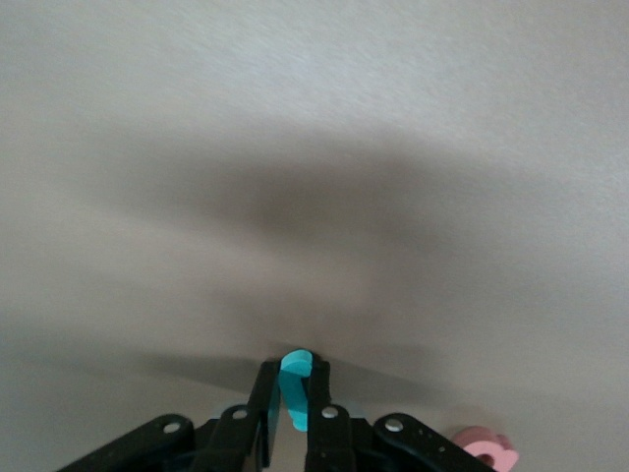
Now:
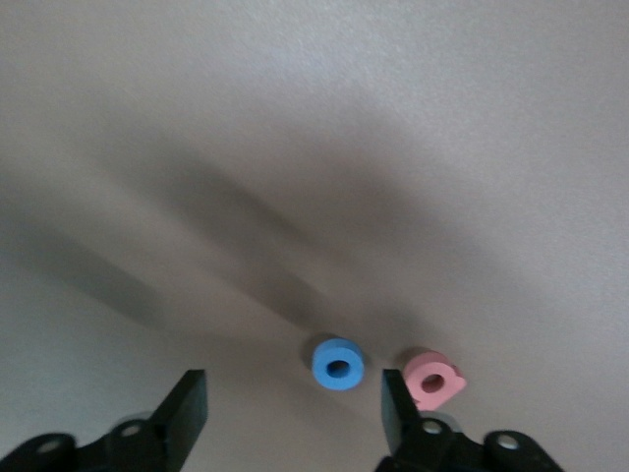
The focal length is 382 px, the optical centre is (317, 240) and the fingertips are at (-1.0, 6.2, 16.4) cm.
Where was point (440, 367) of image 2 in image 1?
[484, 445]
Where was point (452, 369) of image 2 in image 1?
[498, 444]
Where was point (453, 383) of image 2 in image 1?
[504, 460]
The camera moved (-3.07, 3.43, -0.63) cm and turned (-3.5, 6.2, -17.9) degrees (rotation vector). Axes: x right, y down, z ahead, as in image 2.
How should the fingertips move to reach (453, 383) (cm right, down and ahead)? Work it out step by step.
Same point in image 1: (504, 460)
Lens distortion: small
Without the rotation = (504, 460) rotated by (3.5, -6.2, 17.9) degrees = (384, 460)
Parallax in y = 460 − 383 = 77 px
Pixels from centre = 460 − 240 = 220 px
Depth = (focal length × move down − pixels from centre × move ahead) ÷ parallax = (382 × 3.43 − 220 × (-0.63)) ÷ 77 = (1310.26 − (-138.6)) ÷ 77 = 1448.86 ÷ 77 = 18.8 cm
Right of the camera = (x − centre x) × depth ÷ focal length = (453 − 317) × 18.8 ÷ 382 = 6.7 cm
Down from the camera = (y − centre y) × depth ÷ focal length = (383 − 240) × 18.8 ÷ 382 = 7.0 cm
From the fingertips = (right, down, depth) − fingertips = (6.7, 7.0, 18.8) − (-1.0, 6.2, 16.4) = (7.7, 0.8, 2.4) cm
Between the fingers? no
